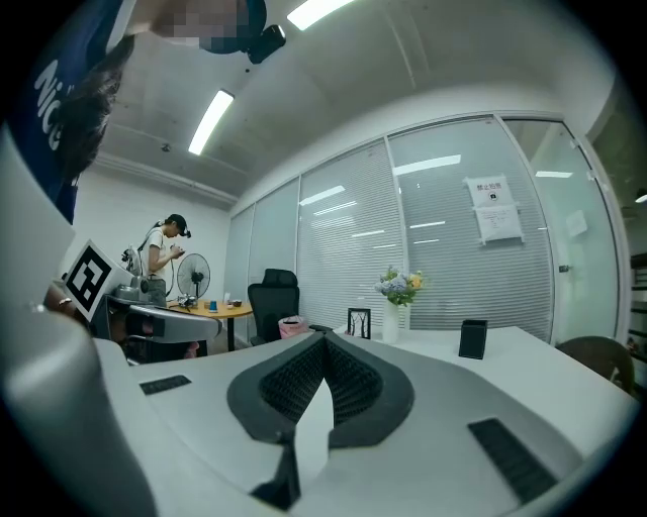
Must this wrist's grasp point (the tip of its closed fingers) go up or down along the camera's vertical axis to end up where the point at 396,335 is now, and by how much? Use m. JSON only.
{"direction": "down", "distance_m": 0.280}

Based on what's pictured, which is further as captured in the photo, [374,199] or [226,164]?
[226,164]

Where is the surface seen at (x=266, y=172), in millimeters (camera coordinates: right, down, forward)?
(-1003, -1486, 2313)

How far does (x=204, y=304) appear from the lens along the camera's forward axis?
118.9cm

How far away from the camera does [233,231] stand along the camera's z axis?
2.79 metres

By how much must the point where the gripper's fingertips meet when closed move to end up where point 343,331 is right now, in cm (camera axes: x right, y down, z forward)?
(10.5, 34.4, 68.0)

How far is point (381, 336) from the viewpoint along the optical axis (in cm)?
68.5

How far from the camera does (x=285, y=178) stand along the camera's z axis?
76.97 inches

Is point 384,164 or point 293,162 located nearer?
point 384,164

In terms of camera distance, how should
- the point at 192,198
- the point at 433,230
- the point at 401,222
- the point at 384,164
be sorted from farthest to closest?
the point at 192,198 → the point at 384,164 → the point at 401,222 → the point at 433,230

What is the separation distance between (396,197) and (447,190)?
378 millimetres

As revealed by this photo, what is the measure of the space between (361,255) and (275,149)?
8.014ft

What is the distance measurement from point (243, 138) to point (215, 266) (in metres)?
2.42

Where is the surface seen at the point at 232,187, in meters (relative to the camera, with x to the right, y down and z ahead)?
(-2.112, -1.632, 2.973)

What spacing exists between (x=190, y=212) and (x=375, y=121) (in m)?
3.40

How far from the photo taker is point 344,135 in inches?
57.60

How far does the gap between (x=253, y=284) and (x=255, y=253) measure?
3.511 ft

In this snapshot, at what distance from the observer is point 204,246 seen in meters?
2.54

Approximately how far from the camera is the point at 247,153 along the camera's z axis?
247.2 centimetres

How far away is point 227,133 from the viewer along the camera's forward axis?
1.89m

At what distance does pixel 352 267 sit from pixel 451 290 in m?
0.73

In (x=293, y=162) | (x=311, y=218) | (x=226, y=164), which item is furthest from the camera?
(x=226, y=164)

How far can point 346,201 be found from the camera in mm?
1341

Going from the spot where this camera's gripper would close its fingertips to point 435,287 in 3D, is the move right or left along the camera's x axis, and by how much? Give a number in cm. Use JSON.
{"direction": "right", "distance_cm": 72.2}

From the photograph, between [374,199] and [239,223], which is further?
[239,223]

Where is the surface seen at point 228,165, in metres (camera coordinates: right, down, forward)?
(-1.675, -1.641, 2.161)

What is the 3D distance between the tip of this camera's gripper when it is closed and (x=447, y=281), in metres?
1.07
